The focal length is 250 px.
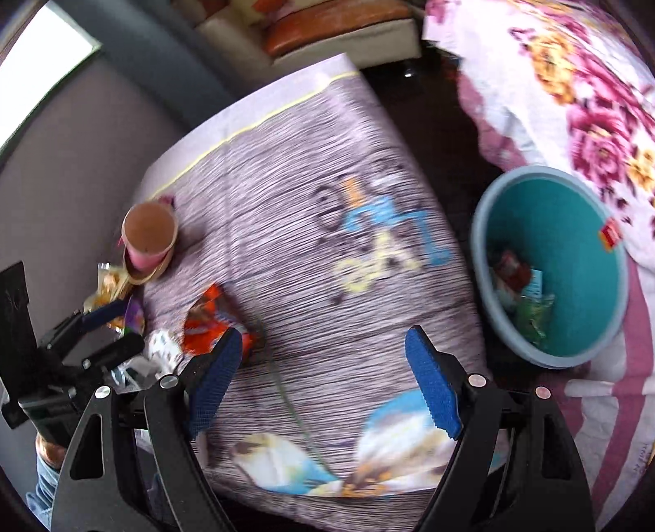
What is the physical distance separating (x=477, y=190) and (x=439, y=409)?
0.846m

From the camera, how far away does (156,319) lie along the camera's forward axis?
11.12 inches

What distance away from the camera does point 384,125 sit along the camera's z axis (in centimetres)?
24.7

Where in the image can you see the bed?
(584,81)

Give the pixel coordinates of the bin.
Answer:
[551,263]

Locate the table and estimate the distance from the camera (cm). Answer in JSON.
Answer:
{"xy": [312, 279], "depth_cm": 21.9}

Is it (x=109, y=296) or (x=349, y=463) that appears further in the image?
(x=109, y=296)

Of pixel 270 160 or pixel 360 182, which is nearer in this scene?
pixel 360 182

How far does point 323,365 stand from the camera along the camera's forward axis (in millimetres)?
192

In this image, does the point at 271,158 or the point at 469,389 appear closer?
the point at 469,389

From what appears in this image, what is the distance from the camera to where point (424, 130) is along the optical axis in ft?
2.772

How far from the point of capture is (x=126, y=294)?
0.297 m

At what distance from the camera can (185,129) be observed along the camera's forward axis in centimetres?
77.0

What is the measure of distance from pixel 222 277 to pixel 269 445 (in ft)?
0.576

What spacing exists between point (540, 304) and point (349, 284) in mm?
385

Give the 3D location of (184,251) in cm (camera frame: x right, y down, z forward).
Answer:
(-18.9, -1.9, 30.0)

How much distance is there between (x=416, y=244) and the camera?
195 millimetres

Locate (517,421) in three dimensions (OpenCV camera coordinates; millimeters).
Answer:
(64, 52, 55)

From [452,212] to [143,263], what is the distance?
0.808 meters

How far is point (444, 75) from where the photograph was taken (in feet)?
2.168
